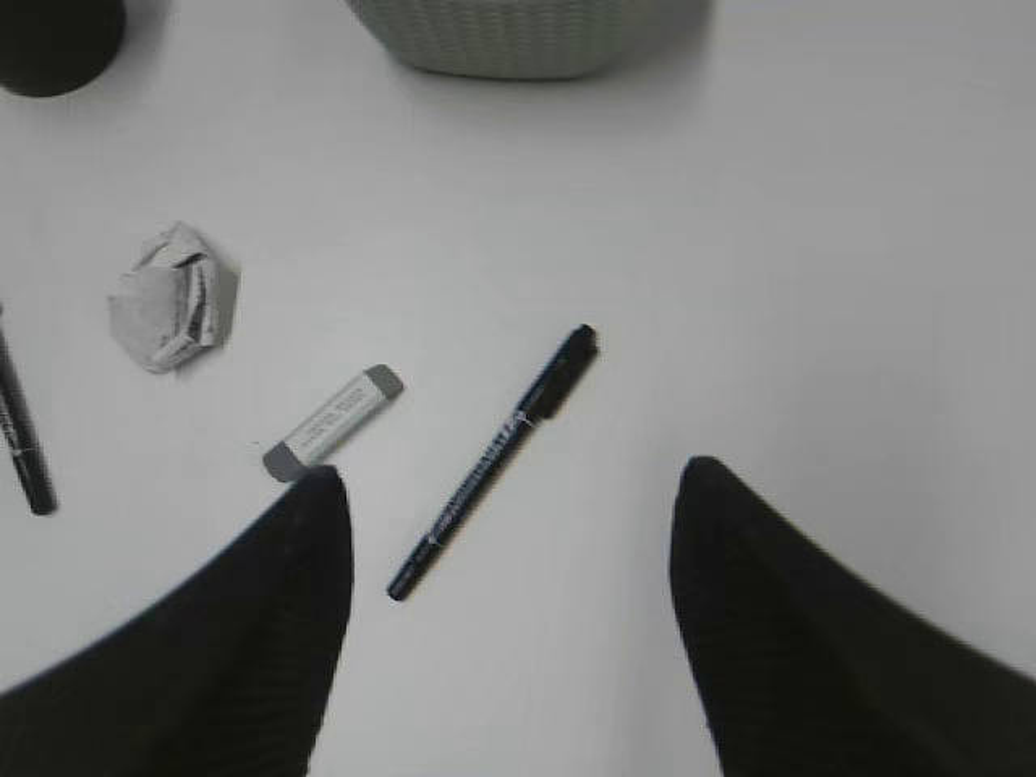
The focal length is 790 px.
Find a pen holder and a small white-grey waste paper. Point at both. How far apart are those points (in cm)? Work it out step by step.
Pen holder: at (488, 39), depth ≈ 33.4 cm
Small white-grey waste paper: at (170, 308), depth ≈ 34.1 cm
Offset in the image plane ≈ 17.6 cm
Depth offset = 34.1 − 33.4 = 0.7 cm
Straight-line distance = √(offset in the image plane² + depth offset²) = √(17.6² + 0.7²) = 17.6 cm
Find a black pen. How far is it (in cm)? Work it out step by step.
Pixel: (573, 356)
Opposite edges: (394, 597), (593, 332)
Apparent size = √((593 − 394)² + (597 − 332)²) = 331 px
Physical size ≈ 13.6 cm
Distance from the camera = focal length × physical size / apparent size = 790 × 13.6 / 331 = 32.5 cm
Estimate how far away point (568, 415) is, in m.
0.338
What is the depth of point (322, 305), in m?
0.356
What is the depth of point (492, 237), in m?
0.360
